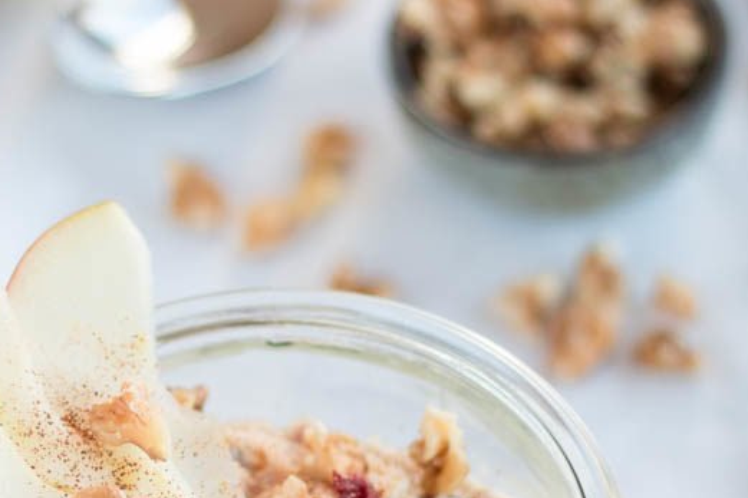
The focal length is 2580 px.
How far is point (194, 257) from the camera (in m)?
0.53
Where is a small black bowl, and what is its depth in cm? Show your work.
Pixel: (593, 161)
Edges: (425, 131), (720, 83)
Size in the image = sqrt((720 - 425)^2 + (131 - 83)^2) = 299 px
Actual size ≈ 5.9 cm
Depth = focal length * actual size / size in the image = 2580 * 5.9 / 299 = 50.9 cm
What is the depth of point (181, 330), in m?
0.42
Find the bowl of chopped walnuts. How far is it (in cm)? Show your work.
Pixel: (560, 53)
Edges: (389, 43), (721, 59)
Size in the image = sqrt((721 - 389)^2 + (59 - 43)^2) = 332 px
Actual size ≈ 6.9 cm
Depth = focal length * actual size / size in the image = 2580 * 6.9 / 332 = 53.6 cm
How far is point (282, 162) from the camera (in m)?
0.55
